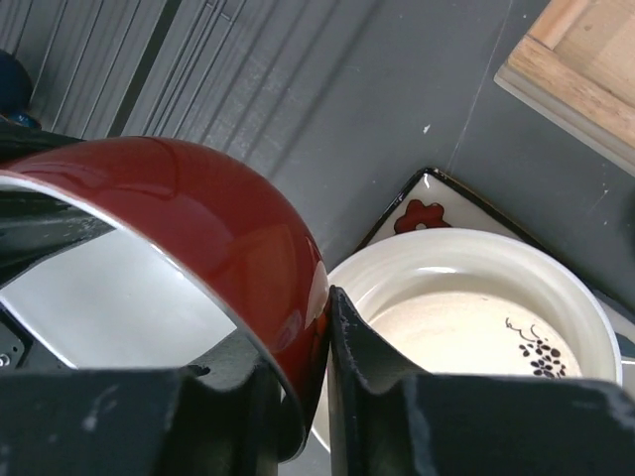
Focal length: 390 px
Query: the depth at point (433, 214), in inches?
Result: 11
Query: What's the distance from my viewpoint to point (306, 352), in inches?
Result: 4
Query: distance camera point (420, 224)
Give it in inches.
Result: 11
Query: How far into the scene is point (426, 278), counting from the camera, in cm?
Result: 24
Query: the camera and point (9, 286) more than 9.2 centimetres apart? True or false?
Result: True.
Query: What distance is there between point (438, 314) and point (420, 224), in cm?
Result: 7
